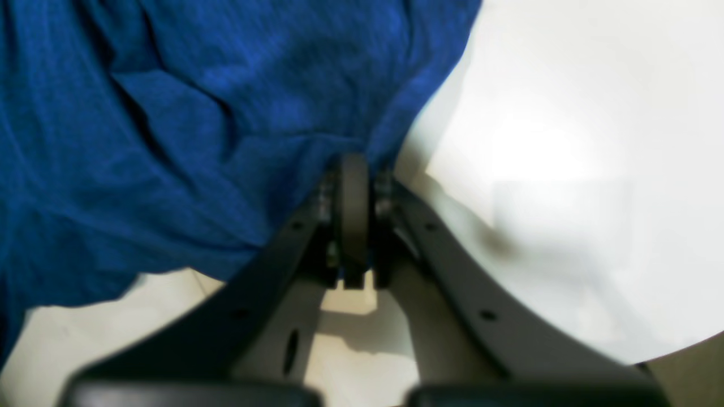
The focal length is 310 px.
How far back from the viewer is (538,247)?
136 millimetres

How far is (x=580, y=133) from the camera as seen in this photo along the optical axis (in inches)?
4.81
